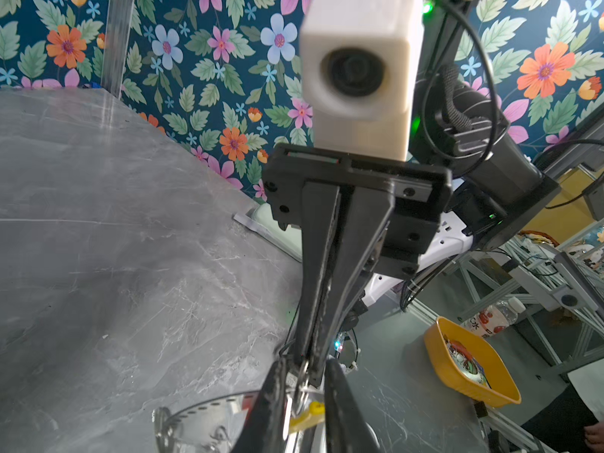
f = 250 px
Measure how much further back the spot at pixel <484, 405> is relative to the spot at pixel <95, 231>. Report lengths in inches.
About 7.0 in.
Relative to the camera, is the spot at pixel <543, 97> nearer than the spot at pixel <498, 305>? Reply YES or NO.
YES.
Please report the distance between the lens and the spot at pixel <421, 218>. Report lengths in inches.
Around 5.5 in.
